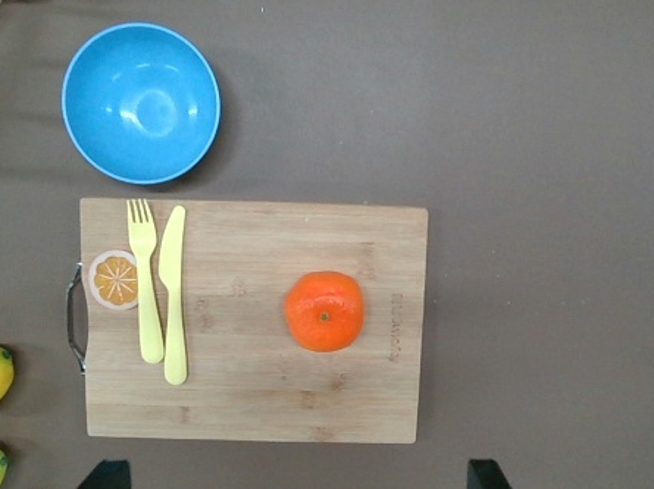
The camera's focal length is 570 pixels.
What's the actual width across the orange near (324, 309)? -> Approximately 0.069 meters.
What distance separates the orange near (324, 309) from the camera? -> Approximately 0.495 meters.
